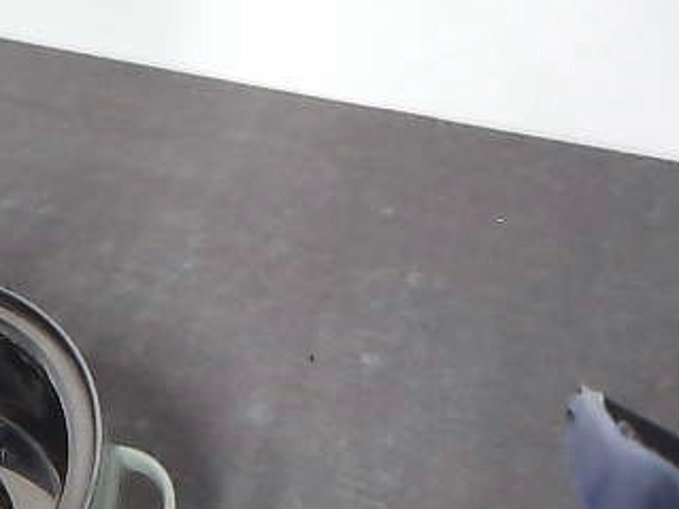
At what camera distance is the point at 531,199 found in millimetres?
791

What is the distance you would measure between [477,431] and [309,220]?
0.702ft

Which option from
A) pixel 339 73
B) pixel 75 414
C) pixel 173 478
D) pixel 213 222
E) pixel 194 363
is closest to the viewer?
pixel 75 414

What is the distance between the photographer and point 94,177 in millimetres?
757

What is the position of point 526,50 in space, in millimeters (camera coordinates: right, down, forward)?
(152, -167, 798)

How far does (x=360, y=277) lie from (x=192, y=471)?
0.202 meters

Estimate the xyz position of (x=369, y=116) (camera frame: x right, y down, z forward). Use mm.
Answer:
(26, -122, 847)

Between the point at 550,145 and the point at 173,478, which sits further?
the point at 550,145

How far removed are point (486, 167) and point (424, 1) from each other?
0.146 metres

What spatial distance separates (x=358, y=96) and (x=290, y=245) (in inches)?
7.65

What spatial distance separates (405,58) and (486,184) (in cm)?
13.0

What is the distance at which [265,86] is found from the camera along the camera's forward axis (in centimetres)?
86.5

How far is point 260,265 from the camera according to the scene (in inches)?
28.08

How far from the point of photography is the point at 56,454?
0.474 m

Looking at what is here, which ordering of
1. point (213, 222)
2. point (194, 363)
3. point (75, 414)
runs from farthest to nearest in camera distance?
point (213, 222), point (194, 363), point (75, 414)

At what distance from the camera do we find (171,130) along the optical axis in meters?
0.807

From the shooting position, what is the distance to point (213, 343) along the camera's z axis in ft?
2.161

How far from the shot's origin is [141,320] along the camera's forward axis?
66.6 centimetres

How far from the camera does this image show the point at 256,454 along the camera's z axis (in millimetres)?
603

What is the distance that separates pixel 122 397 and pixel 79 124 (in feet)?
0.935

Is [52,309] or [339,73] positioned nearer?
[52,309]

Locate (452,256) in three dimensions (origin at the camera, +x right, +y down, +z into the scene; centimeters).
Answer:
(8.5, 0.1, 73.8)

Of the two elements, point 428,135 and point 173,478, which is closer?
point 173,478
